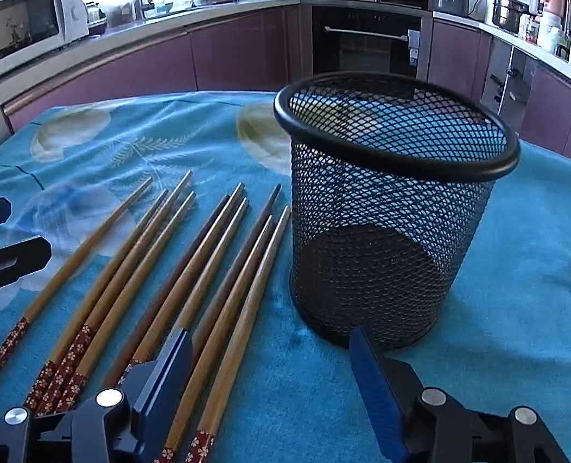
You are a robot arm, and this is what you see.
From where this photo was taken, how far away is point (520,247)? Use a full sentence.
In this image, the depth of point (520,247) is roughly 18.5 cm.

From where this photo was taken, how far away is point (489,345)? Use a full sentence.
In this image, the depth of point (489,345) is roughly 13.6 cm.

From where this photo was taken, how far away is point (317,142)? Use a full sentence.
In this image, the depth of point (317,142) is roughly 9.4 cm.

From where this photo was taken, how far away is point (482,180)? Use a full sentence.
In this image, the depth of point (482,180) is roughly 8.4 cm.

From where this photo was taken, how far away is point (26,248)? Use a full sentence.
In this image, the depth of point (26,248) is roughly 13.0 cm.

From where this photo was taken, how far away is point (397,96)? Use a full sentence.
In this image, the depth of point (397,96) is roughly 14.2 cm.

